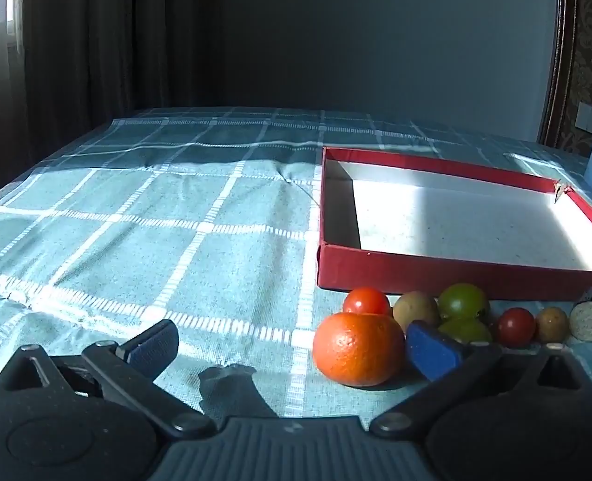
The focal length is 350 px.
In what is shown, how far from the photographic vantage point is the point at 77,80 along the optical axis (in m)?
0.700

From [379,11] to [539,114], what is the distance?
0.650 meters

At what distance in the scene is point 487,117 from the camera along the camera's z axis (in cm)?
102.6

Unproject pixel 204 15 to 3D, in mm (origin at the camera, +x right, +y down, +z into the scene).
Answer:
(-353, -874, 1108)

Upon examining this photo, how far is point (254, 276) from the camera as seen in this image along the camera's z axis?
231mm

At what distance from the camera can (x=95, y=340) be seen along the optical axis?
17.0cm

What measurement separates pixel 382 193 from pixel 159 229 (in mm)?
221

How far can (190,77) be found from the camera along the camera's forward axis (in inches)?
44.93

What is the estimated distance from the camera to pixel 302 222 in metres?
0.295

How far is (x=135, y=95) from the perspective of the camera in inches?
36.38

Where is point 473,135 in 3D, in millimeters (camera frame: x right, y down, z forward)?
(366, -217, 626)

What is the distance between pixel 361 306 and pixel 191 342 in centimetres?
9.6

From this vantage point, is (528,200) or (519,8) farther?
(519,8)

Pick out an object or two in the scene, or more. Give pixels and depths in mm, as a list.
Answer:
- fruits [463,301]: 181 mm
- red box [479,276]: 206 mm

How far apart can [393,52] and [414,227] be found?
1008mm

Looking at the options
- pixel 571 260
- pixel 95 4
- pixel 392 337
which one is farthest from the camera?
pixel 95 4

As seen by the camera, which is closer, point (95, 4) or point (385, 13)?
point (95, 4)

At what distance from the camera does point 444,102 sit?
1.064 meters
